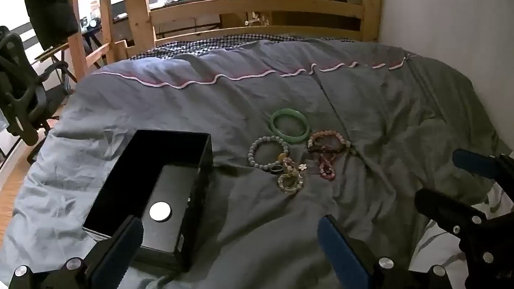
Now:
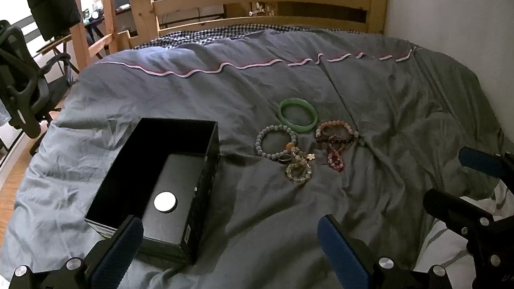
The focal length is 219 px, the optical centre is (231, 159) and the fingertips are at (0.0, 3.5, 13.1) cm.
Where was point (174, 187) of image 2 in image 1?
[169, 197]
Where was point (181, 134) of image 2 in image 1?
[175, 146]
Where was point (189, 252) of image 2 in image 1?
[182, 260]
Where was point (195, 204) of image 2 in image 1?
[188, 214]
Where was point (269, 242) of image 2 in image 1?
[260, 250]
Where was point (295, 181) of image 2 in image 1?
[286, 191]
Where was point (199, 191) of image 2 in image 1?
[192, 201]
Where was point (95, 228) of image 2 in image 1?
[91, 236]
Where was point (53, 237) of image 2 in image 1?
[51, 244]
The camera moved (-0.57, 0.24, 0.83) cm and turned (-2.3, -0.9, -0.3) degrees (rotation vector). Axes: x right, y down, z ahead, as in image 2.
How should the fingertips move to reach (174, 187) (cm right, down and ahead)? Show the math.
In image 1: (169, 197)
Lens distortion: small
Corrected for the turn = (169, 197) rotated by (2.3, 0.9, 0.3) degrees = (173, 188)
Disparity in x = 173 - 174 = -1 px, too small to triangulate
Depth by eye ≈ 29.4 cm
Right of the camera ≈ -7.9 cm
Down from the camera ≈ 3.9 cm
Offset = (right, down, depth) - fingertips = (-7.9, 3.9, 29.4) - (0.0, 3.5, 13.1) = (-7.9, 0.4, 16.3) cm
Between the fingers? no
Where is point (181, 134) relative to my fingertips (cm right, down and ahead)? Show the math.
In image 1: (175, 146)
Lens distortion: small
Corrected for the turn = (175, 146) rotated by (2.3, 0.9, 0.3) degrees = (179, 137)
Disparity in y = 137 - 134 = 3 px, too small to triangulate
Depth by eye ≈ 30.9 cm
Right of the camera = (x - centre x) · depth / focal length = (181 - 231) · 30.9 / 219 = -7.1 cm
Down from the camera = (y - centre y) · depth / focal length = (134 - 159) · 30.9 / 219 = -3.5 cm
Offset = (right, down, depth) - fingertips = (-7.1, -3.5, 30.9) - (0.0, 3.5, 13.1) = (-7.1, -7.0, 17.8) cm
Between the fingers? no
